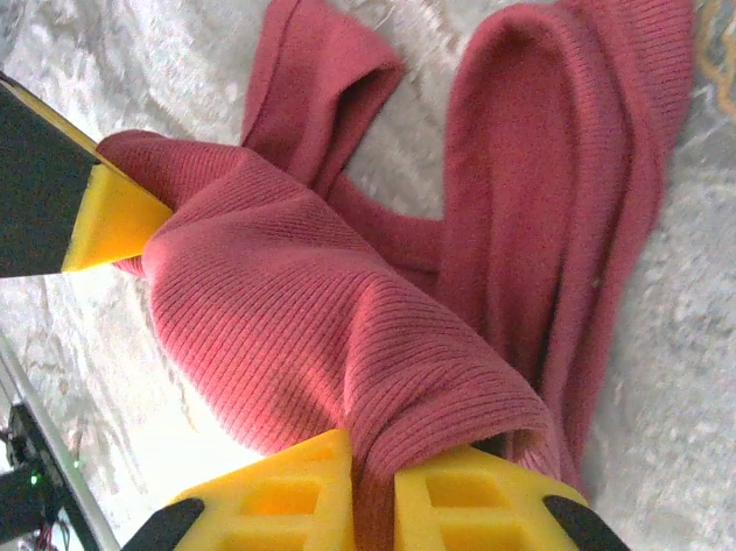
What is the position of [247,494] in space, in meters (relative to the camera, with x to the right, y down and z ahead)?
(-0.018, 0.033, 0.068)

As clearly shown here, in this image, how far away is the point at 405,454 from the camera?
74 millimetres

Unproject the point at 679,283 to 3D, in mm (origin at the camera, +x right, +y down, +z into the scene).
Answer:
(90, 2, 130)

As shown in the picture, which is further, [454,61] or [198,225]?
[454,61]

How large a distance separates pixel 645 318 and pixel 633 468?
0.05 metres

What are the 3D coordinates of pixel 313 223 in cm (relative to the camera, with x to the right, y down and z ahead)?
(-1.8, -1.7, 14.8)

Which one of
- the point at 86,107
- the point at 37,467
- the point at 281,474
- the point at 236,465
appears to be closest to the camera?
the point at 281,474

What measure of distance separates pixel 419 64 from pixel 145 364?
270 millimetres

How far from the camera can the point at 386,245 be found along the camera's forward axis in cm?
18.1

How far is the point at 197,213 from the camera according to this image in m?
0.14

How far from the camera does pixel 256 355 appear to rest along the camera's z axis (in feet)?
0.32

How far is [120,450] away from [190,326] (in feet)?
1.03

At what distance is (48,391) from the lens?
438 mm

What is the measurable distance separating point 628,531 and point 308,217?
0.14 meters

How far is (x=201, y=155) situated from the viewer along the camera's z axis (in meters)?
0.17

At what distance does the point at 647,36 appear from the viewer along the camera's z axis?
0.12 m

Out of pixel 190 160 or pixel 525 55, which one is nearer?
pixel 525 55

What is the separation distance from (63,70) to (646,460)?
0.46m

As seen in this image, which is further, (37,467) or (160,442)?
(37,467)

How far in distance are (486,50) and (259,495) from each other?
0.453 ft

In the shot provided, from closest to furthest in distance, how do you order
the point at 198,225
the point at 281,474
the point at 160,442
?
the point at 281,474 → the point at 198,225 → the point at 160,442

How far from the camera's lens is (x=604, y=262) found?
0.436ft

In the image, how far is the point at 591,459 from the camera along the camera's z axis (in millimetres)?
147
